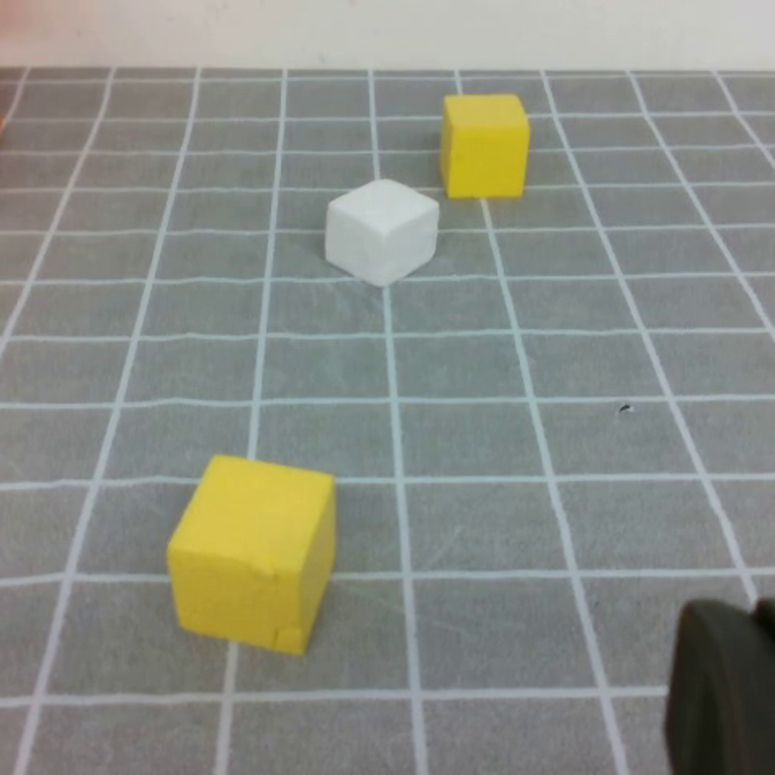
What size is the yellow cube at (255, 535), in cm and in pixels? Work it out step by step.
True span ≈ 4.8 cm
Edges: (233, 640), (271, 463)
Span in the image = sqrt((271 - 233)^2 + (640 - 463)^2) = 181 px
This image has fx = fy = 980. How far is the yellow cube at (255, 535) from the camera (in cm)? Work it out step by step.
Distance from the camera = focal length * true span / span in the image = 980 * 4.8 / 181 = 26.0 cm
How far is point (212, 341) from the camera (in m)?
0.365
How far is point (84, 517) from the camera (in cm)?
29.6
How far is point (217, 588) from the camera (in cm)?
24.8
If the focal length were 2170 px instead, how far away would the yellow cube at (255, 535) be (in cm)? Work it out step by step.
Distance from the camera = focal length * true span / span in the image = 2170 * 4.8 / 181 = 57.5 cm
